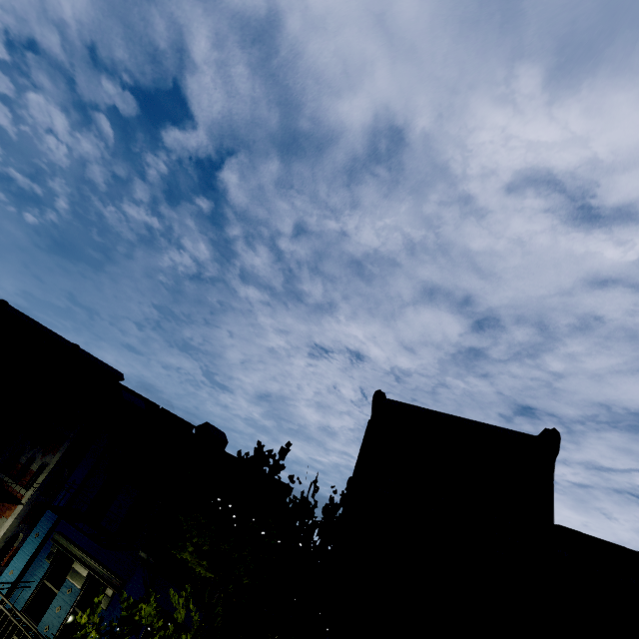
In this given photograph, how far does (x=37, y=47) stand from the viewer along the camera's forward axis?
261 feet

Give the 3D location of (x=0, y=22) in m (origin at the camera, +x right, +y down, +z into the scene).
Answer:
(-73.51, -68.45, 73.62)

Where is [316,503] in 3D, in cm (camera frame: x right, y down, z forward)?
(-8, 445, 772)

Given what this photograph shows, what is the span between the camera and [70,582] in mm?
10562

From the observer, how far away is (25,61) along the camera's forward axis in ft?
262

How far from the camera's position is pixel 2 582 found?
10.1 m

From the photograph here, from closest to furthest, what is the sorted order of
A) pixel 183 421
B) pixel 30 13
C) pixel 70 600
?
pixel 70 600 < pixel 183 421 < pixel 30 13

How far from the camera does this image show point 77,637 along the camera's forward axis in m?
4.06

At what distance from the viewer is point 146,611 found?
682cm

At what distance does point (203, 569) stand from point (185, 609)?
193 cm

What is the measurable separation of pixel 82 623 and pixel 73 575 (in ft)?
19.5

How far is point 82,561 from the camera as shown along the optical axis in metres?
10.7

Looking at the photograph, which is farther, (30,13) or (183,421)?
(30,13)

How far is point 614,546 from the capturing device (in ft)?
24.8

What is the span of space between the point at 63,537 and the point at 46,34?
391 ft

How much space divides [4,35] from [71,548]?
118 metres

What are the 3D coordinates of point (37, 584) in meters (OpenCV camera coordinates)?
(-9.55, 8.98, 10.82)

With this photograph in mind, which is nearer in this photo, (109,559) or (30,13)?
(109,559)

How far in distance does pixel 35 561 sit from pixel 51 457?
3.96m

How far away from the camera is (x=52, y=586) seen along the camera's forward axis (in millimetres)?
10742

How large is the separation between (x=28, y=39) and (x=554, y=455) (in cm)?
12630

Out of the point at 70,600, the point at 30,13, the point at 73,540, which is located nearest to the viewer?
the point at 70,600
